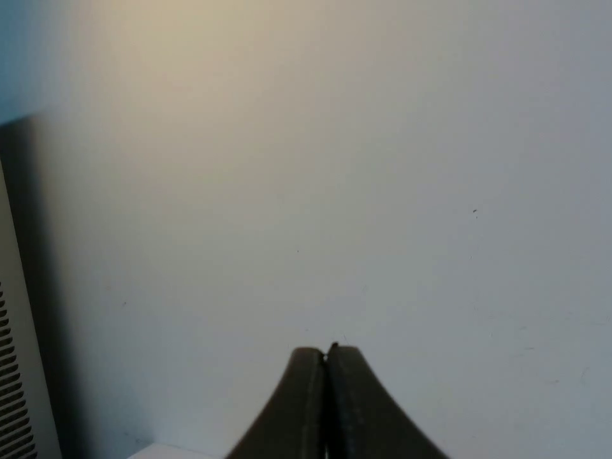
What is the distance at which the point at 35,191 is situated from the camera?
3.844 ft

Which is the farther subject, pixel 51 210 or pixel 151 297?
pixel 51 210

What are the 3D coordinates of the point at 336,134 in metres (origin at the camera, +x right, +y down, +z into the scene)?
(0.039, -0.122, 0.739)

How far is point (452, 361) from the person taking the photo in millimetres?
714

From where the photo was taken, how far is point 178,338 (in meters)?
1.011

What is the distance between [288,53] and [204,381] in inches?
22.34

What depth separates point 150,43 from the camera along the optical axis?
0.895 metres

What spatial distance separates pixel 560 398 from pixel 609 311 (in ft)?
0.391

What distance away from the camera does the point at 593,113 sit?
568 millimetres

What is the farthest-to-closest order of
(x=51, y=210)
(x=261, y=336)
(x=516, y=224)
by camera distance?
(x=51, y=210) > (x=261, y=336) > (x=516, y=224)

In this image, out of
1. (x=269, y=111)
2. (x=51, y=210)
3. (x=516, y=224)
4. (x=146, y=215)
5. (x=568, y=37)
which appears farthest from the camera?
(x=51, y=210)

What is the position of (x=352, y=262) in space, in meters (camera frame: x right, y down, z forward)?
(0.062, 0.044, 0.767)

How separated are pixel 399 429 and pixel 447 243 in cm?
62.1

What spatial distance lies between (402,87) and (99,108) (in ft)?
1.873

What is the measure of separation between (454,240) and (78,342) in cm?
86.3

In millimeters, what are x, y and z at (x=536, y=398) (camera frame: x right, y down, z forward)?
(264, 194, 663)

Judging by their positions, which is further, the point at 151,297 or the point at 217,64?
the point at 151,297

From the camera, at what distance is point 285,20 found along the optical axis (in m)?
0.747

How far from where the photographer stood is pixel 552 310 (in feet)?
2.071

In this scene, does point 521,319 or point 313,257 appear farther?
point 313,257

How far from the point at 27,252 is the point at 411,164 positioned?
3.004ft

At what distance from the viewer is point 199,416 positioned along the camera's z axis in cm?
102.6

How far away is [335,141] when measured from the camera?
0.741m
